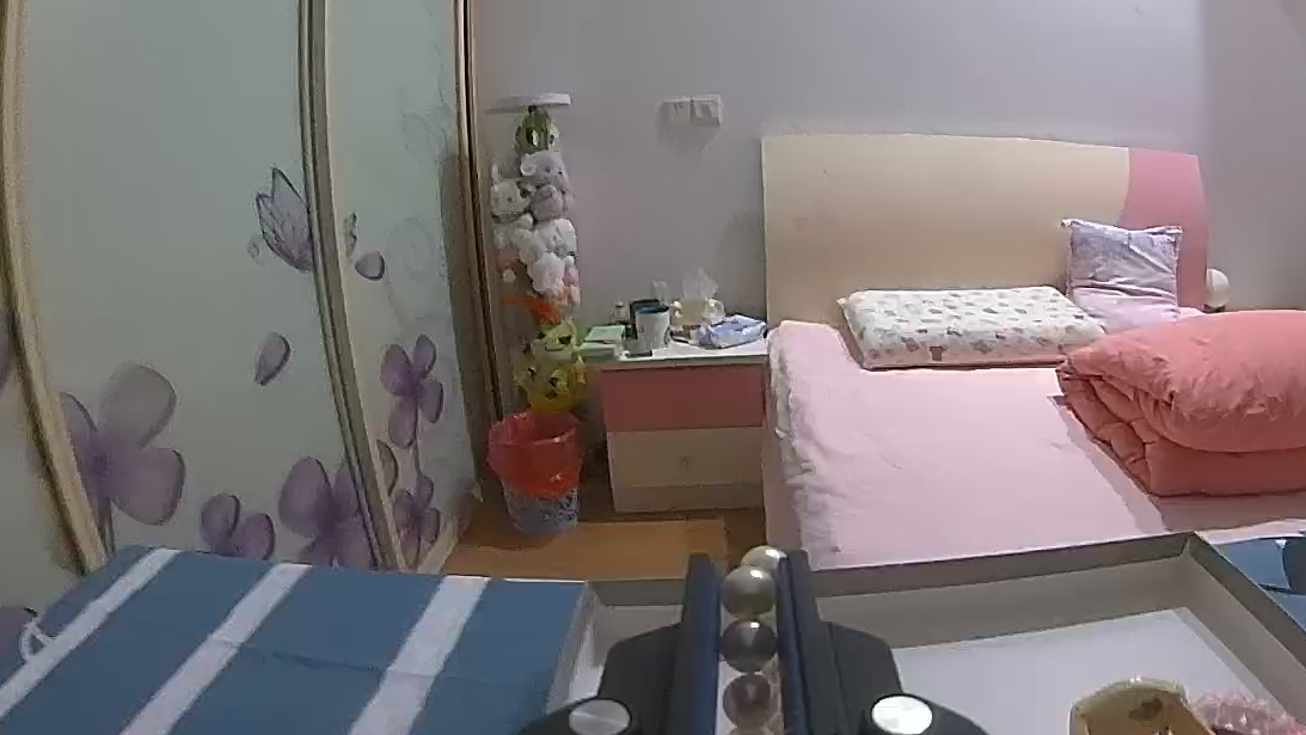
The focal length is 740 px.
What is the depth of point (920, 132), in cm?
203.9
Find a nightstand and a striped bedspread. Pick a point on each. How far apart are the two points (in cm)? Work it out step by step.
Nightstand: at (687, 408), depth ≈ 190.7 cm
Striped bedspread: at (163, 639), depth ≈ 30.5 cm
Difference in the image plane ≈ 20.9 cm
Depth difference = 190.7 - 30.5 = 160.2 cm
Total distance = √(difference in the image plane² + depth difference²) = √(20.9² + 160.2²) = 161.6 cm
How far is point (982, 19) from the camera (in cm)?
193.8
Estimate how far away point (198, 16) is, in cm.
79.9
